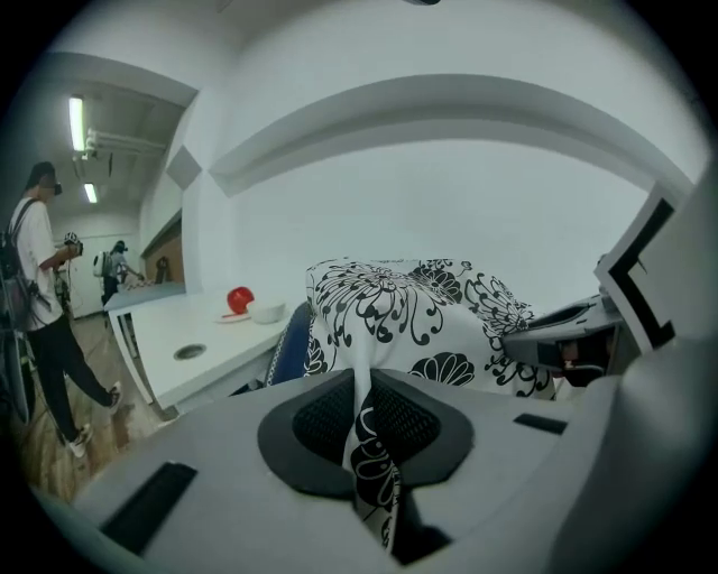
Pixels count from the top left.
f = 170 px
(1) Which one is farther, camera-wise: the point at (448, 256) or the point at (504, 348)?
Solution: the point at (448, 256)
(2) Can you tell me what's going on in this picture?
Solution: A fisheye view shows a gripper holding black-and-white floral fabric near a white table, while people wearing headgear and backpacks stand off to the left.
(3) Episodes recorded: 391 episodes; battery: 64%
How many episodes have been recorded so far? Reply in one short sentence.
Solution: So far, 391 episodes have been recorded.
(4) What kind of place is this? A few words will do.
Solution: An indoor room with white walls
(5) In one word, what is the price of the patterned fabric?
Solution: Unknown
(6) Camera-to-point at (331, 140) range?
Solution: around 54.1 centimeters
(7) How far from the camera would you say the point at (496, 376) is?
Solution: around 13.5 centimeters
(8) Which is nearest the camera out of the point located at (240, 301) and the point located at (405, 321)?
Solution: the point located at (405, 321)
